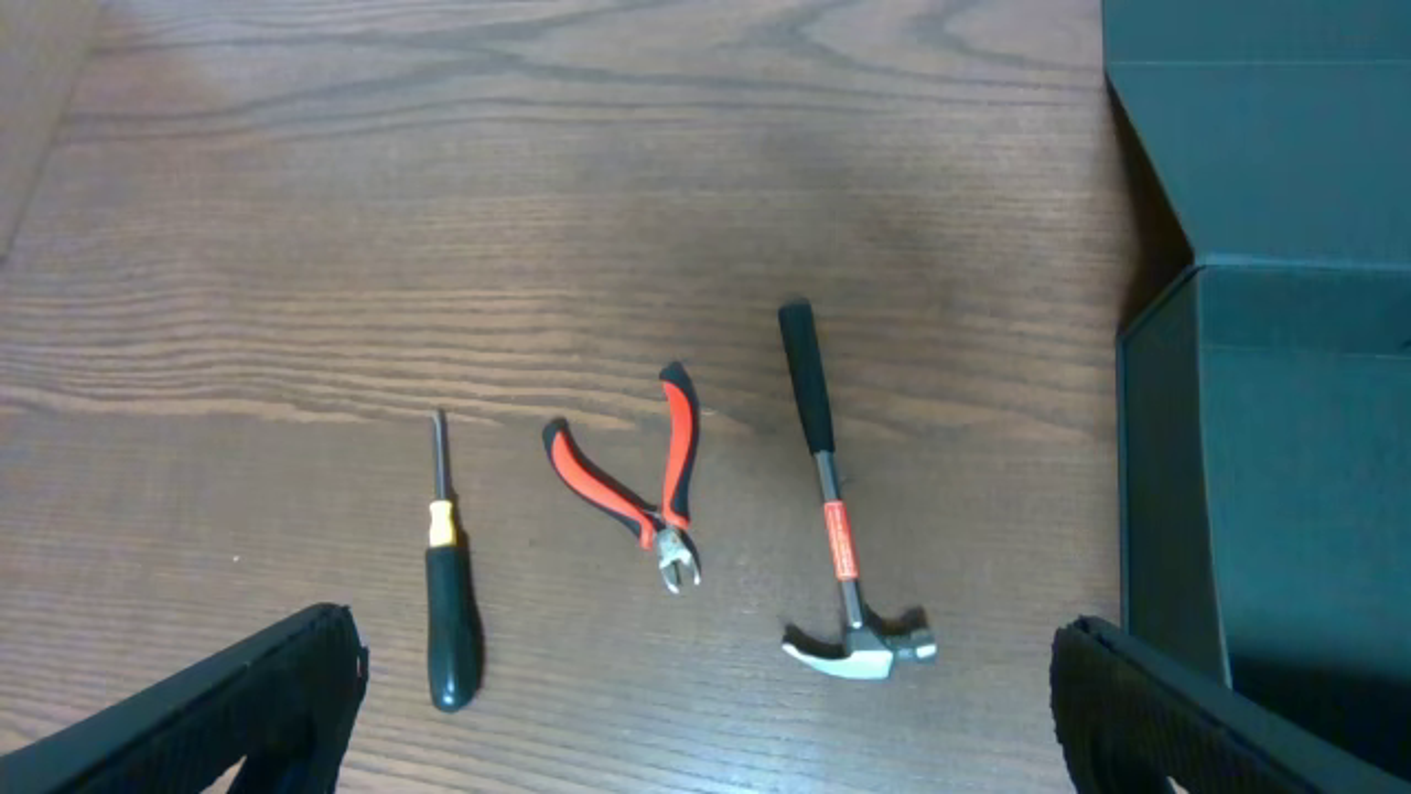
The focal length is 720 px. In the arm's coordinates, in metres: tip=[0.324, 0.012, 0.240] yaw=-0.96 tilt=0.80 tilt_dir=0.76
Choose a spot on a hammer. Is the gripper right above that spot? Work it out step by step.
Hammer: pixel (834, 530)
Spot straight below the gripper: (782, 647)
Offset right in the image ≈ 0.025 m
Offset up in the image ≈ 0.051 m
Image right, in the arm's axes = (cos(yaw), sin(yaw)) = (cos(-0.96), sin(-0.96)) = (0.574, -0.819)
Image up, in the arm's axes = (-sin(yaw), cos(yaw)) = (0.819, 0.574)
Move = offset right × image right + offset up × image up = 0.025 × (0.574, -0.819) + 0.051 × (0.819, 0.574) = (0.056, 0.009) m
Target = tip + move = (0.324, 0.012) + (0.056, 0.009) = (0.380, 0.021) m
Distance to move = √(0.056² + 0.009²) = 0.057 m
Lined up (within 0.02 m)? 0.057 ≥ 0.02, so no
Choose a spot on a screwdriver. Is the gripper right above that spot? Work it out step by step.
Screwdriver: pixel (448, 585)
Spot straight below the gripper: (782, 647)
Offset right in the image ≈ -0.162 m
Offset up in the image ≈ 0.027 m
Image right, in the arm's axes = (cos(yaw), sin(yaw)) = (cos(-0.96), sin(-0.96)) = (0.574, -0.819)
Image up, in the arm's axes = (-sin(yaw), cos(yaw)) = (0.819, 0.574)
Move = offset right × image right + offset up × image up = -0.162 × (0.574, -0.819) + 0.027 × (0.819, 0.574) = (-0.071, 0.148) m
Target = tip + move = (0.324, 0.012) + (-0.071, 0.148) = (0.253, 0.160) m
Distance to move = √((-0.071)² + 0.148²) = 0.164 m
Lined up (within 0.02 m)? 0.164 ≥ 0.02, so no
